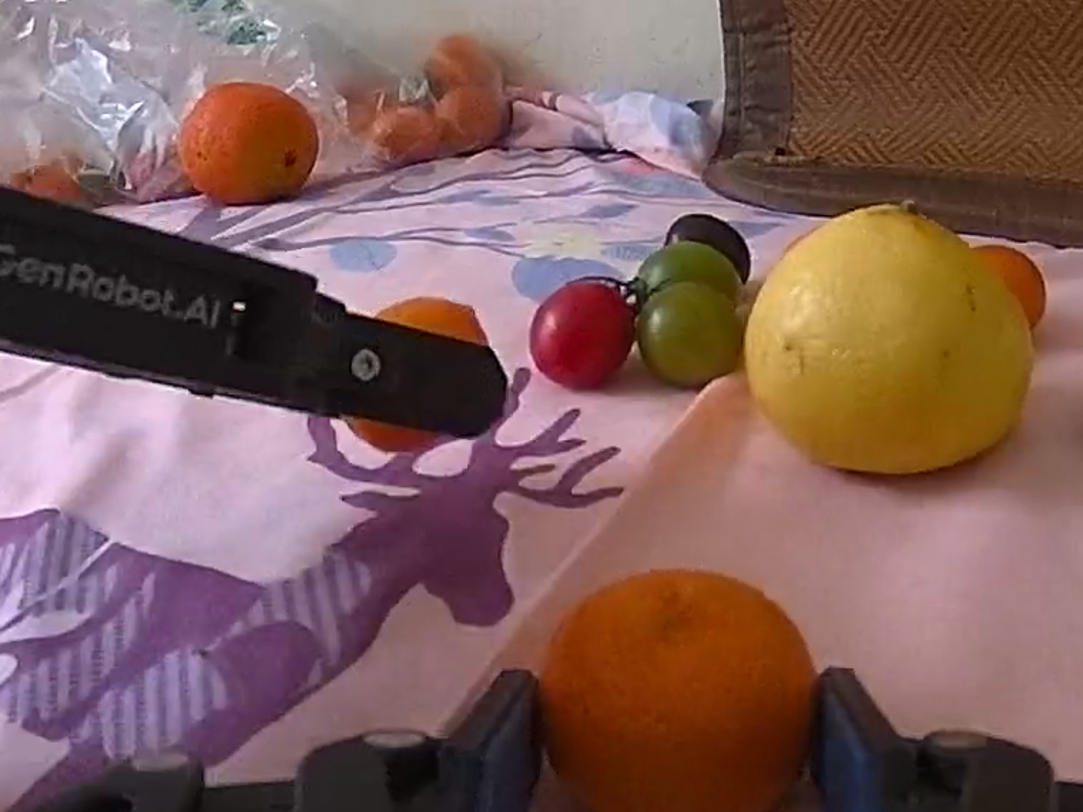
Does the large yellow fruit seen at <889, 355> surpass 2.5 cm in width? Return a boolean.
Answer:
True
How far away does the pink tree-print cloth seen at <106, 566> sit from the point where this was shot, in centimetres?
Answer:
21.9 cm.
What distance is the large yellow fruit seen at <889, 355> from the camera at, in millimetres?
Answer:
Estimated at 211 mm.
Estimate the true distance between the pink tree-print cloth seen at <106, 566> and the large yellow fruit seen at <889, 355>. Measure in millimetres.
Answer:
They're about 180 mm apart.
